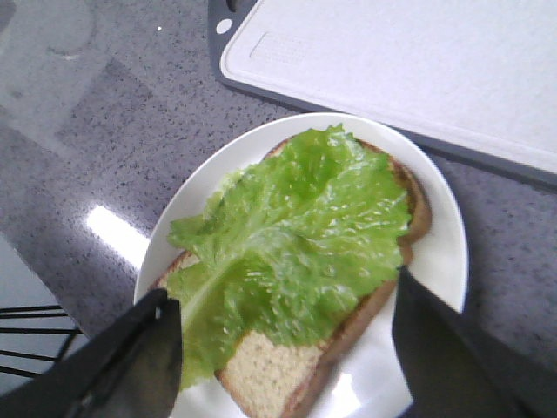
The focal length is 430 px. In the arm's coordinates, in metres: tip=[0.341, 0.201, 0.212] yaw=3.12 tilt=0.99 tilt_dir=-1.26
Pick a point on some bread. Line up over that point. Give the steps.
Bread: at (273, 380)
Going straight down, the gripper lands at: (384, 372)
Offset right in the image ~ -0.046 m
Offset up in the image ~ -0.002 m
Image right, in the arm's axes = (cos(yaw), sin(yaw)) = (cos(3.12), sin(3.12)) = (-1.000, 0.022)
Image up, in the arm's axes = (-sin(yaw), cos(yaw)) = (-0.022, -1.000)
Move = offset right * image right + offset up * image up = -0.046 * (-1.000, 0.022) + (-0.002) * (-0.022, -1.000) = (0.046, 0.001) m
Target = tip + move = (0.341, 0.201) + (0.046, 0.001) = (0.387, 0.202) m
Distance to move = sqrt(0.046**2 + 0.001**2) = 0.046 m
Lined up before moving (within 0.02 m)? 0.046 >= 0.02, so no
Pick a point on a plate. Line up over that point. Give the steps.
Plate: at (366, 387)
Going straight down, the gripper lands at: (384, 372)
Offset right in the image ~ -0.008 m
Offset up in the image ~ -0.005 m
Image right, in the arm's axes = (cos(yaw), sin(yaw)) = (cos(3.12), sin(3.12)) = (-1.000, 0.022)
Image up, in the arm's axes = (-sin(yaw), cos(yaw)) = (-0.022, -1.000)
Move = offset right * image right + offset up * image up = -0.008 * (-1.000, 0.022) + (-0.005) * (-0.022, -1.000) = (0.008, 0.005) m
Target = tip + move = (0.341, 0.201) + (0.008, 0.005) = (0.349, 0.206) m
Distance to move = sqrt(0.008**2 + 0.005**2) = 0.009 m
Lined up before moving (within 0.02 m)? 0.009 < 0.02, so yes
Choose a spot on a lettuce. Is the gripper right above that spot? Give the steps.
Lettuce: at (294, 241)
Going straight down, the gripper lands at: (384, 372)
Offset right in the image ~ -0.025 m
Offset up in the image ~ 0.054 m
Image right, in the arm's axes = (cos(yaw), sin(yaw)) = (cos(3.12), sin(3.12)) = (-1.000, 0.022)
Image up, in the arm's axes = (-sin(yaw), cos(yaw)) = (-0.022, -1.000)
Move = offset right * image right + offset up * image up = -0.025 * (-1.000, 0.022) + 0.054 * (-0.022, -1.000) = (0.024, -0.055) m
Target = tip + move = (0.341, 0.201) + (0.024, -0.055) = (0.365, 0.146) m
Distance to move = sqrt(0.024**2 + (-0.055)**2) = 0.060 m
Lined up (within 0.02 m)? 0.060 >= 0.02, so no
